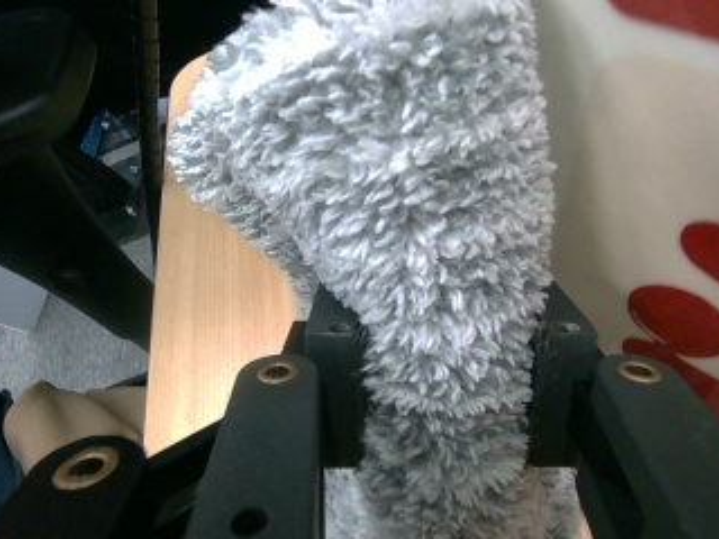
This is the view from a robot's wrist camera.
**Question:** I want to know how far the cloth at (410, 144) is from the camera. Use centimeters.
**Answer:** ~7.2 cm

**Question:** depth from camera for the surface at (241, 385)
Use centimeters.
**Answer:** ~7.2 cm

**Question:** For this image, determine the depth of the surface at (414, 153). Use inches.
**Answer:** ~2.8 in

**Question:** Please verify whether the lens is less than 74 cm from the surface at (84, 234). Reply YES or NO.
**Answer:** YES

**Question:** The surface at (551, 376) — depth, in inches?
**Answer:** ~3.0 in

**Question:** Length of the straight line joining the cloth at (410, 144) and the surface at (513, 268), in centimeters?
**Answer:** ~2.6 cm

